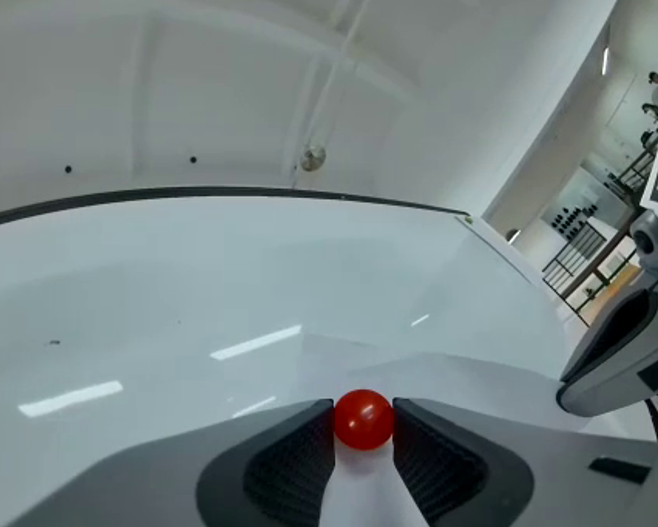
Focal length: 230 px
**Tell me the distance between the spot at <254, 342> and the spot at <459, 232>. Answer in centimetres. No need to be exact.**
51 cm

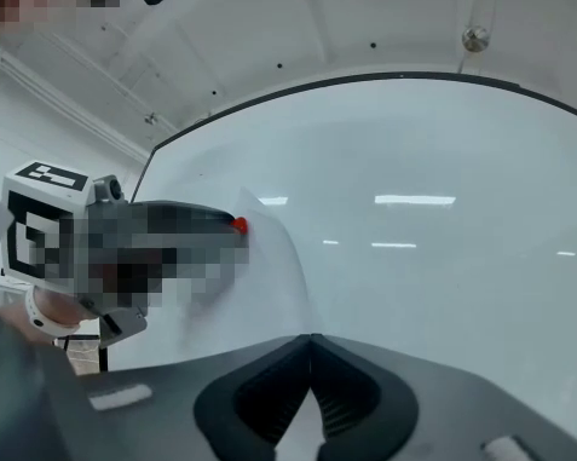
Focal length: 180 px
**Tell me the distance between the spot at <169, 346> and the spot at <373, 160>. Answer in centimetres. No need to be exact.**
35 cm

